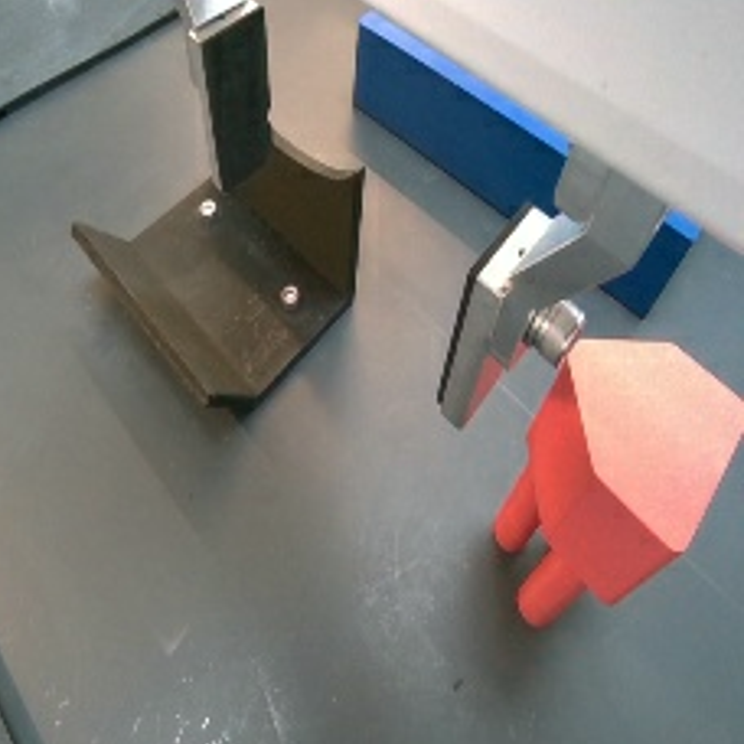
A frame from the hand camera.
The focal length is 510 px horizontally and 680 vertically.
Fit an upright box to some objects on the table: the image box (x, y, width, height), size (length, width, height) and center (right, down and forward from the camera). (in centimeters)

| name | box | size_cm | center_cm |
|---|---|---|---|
| black plastic bracket | [72, 134, 293, 274] | [11.6, 10.3, 6.3] | [-8.5, -5.1, 26.8] |

